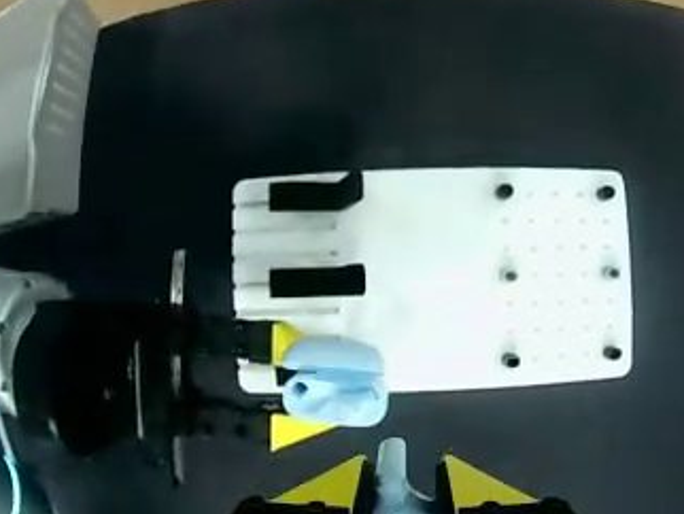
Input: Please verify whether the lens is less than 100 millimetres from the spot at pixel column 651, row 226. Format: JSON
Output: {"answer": false}
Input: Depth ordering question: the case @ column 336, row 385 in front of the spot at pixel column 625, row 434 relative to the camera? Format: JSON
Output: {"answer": true}
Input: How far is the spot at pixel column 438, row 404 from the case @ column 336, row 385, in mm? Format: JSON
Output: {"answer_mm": 134}
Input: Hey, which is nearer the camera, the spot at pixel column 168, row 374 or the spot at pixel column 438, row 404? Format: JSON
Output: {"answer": "spot at pixel column 168, row 374"}
